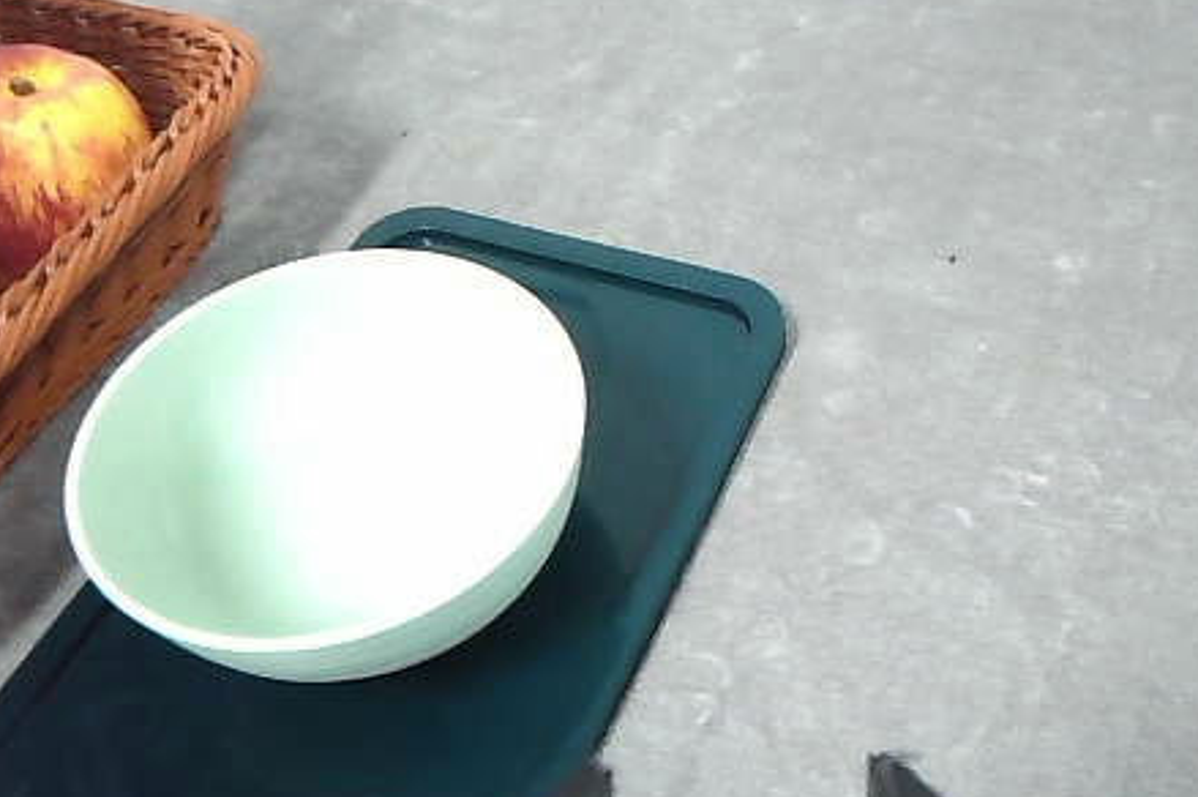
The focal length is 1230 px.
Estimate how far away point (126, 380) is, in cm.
32.8
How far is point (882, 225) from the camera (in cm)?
45.2
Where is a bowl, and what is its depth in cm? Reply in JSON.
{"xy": [320, 479], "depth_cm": 37.1}
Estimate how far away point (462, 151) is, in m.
0.49
